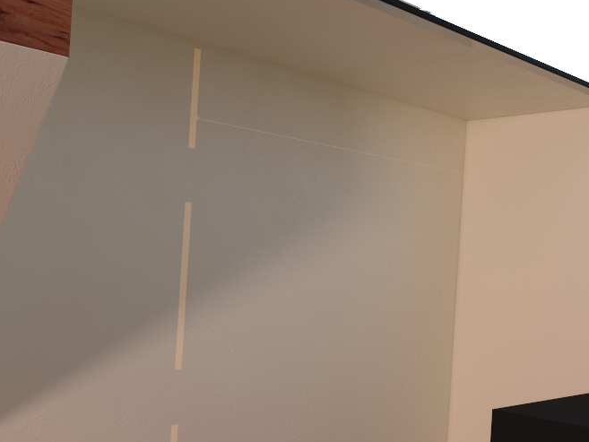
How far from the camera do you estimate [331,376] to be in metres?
3.21

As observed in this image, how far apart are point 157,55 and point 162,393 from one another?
1.12 meters

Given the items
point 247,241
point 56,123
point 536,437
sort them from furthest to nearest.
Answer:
point 247,241
point 56,123
point 536,437

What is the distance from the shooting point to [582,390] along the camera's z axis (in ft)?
10.7

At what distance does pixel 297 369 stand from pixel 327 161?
834mm

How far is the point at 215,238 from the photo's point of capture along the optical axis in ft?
9.23

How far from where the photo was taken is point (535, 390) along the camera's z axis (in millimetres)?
3430

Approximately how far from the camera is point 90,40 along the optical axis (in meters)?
2.52

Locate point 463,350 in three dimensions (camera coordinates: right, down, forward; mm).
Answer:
(805, 616, 3730)

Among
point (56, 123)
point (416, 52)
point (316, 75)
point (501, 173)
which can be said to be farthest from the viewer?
point (501, 173)

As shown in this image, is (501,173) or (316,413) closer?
(316,413)

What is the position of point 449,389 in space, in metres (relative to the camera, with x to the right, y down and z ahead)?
(0.75, 0.81, 3.76)

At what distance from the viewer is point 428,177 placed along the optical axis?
3633 mm

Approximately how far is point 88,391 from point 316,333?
0.98 metres

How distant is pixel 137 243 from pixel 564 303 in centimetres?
186

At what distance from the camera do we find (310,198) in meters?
3.13

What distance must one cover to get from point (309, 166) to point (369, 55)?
0.53 metres

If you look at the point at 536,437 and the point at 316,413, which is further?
the point at 316,413

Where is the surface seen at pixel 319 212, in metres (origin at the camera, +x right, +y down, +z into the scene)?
(0.10, -0.03, 3.16)

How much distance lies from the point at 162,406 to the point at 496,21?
1.71 meters

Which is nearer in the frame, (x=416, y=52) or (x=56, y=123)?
(x=56, y=123)

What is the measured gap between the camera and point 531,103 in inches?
133

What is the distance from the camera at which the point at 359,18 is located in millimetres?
2404
